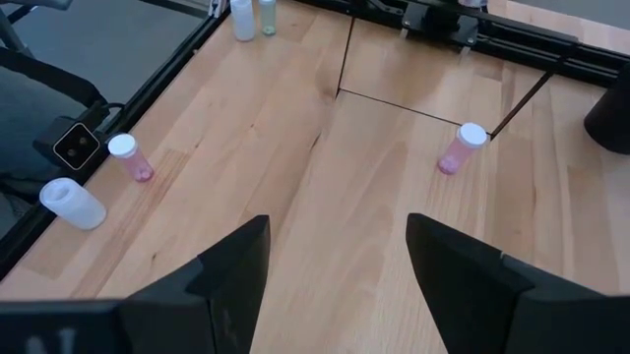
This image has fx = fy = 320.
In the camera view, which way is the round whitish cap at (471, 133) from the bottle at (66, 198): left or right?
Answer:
right
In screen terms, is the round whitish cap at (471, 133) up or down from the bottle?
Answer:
up
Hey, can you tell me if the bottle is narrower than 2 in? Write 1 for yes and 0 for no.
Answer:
1
